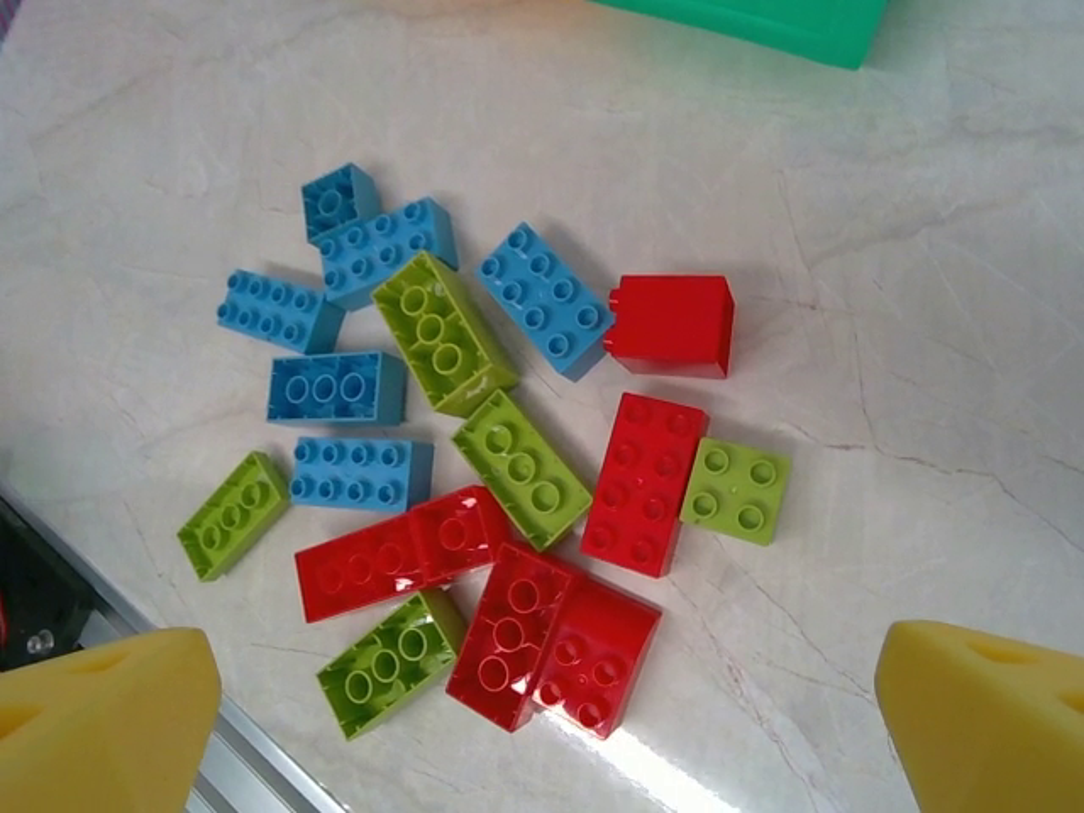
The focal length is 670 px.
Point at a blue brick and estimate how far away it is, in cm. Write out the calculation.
Position in the image: (547, 300)
Endpoints: (498, 250), (600, 358)
Apparent span = √((600 − 498)² + (358 − 250)²) = 149 px
Real span ≈ 6.5 cm
Depth = focal length × real span / apparent span = 670 × 6.5 / 149 = 29.2 cm
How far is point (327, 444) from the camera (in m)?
0.298
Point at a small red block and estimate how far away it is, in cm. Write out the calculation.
Position in the image: (634, 525)
Endpoints: (622, 566), (666, 402)
Apparent span = √((666 − 622)² + (566 − 402)²) = 170 px
Real span ≈ 6.3 cm
Depth = focal length × real span / apparent span = 670 × 6.3 / 170 = 24.8 cm
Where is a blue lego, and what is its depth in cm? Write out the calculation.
Position in the image: (363, 253)
Endpoints: (324, 275), (451, 233)
Apparent span = √((451 − 324)² + (275 − 233)²) = 134 px
Real span ≈ 6.5 cm
Depth = focal length × real span / apparent span = 670 × 6.5 / 134 = 32.5 cm
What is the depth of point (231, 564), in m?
0.336
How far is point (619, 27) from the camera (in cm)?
30.2
